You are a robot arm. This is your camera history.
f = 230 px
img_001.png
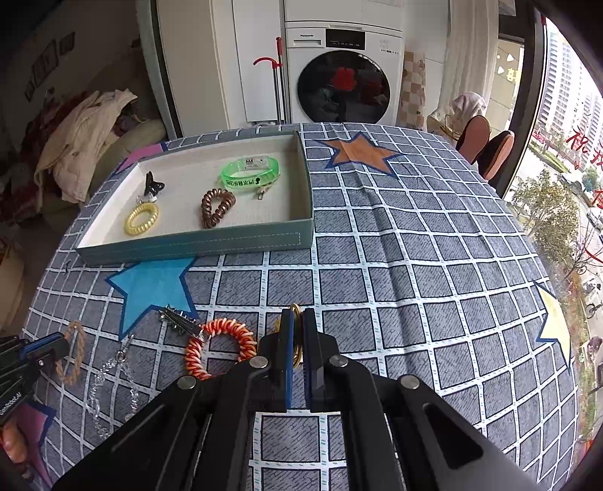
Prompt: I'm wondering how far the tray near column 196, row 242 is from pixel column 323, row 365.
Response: Somewhere around 16.6 cm.

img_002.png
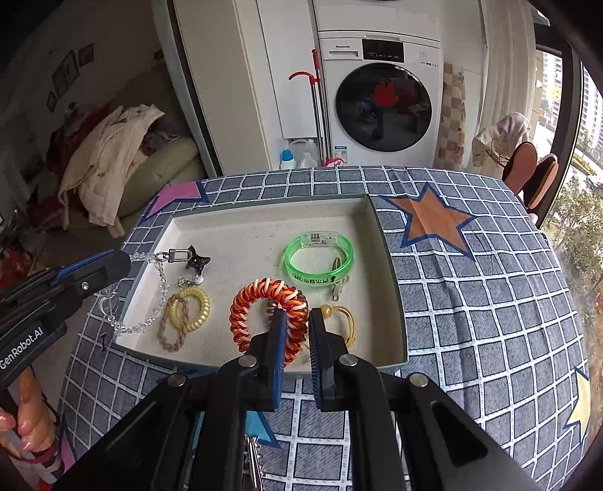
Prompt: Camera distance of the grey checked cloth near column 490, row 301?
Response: 19.1 cm, roughly.

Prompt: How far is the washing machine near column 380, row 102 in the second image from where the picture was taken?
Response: 89.1 cm.

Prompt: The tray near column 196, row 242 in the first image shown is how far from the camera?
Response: Somewhere near 19.7 cm.

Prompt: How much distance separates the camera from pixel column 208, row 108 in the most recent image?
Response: About 81.4 cm.

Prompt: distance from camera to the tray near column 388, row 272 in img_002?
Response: Approximately 21.3 cm.

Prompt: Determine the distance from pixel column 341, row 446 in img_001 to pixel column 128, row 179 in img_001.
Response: About 44.3 cm.

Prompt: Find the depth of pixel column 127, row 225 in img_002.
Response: Roughly 89.8 cm.

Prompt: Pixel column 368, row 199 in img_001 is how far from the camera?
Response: Around 25.7 cm.

